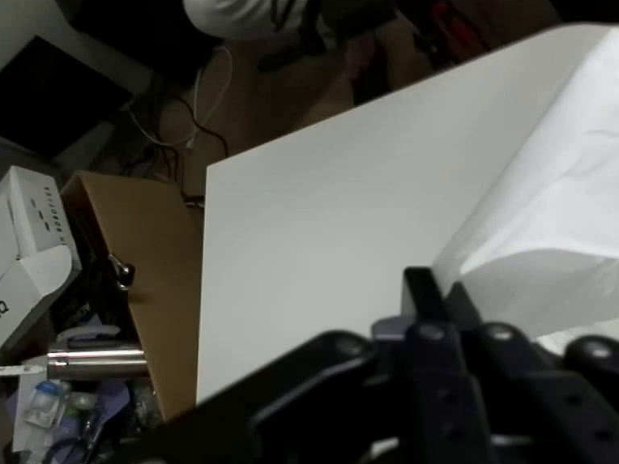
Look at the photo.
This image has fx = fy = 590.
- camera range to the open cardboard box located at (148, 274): 1348 mm
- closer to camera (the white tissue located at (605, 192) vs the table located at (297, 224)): The white tissue
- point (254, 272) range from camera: 702 mm
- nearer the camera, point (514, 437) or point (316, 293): Point (514, 437)
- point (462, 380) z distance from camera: 102 mm
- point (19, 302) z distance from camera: 1317 mm
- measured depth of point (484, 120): 557 mm
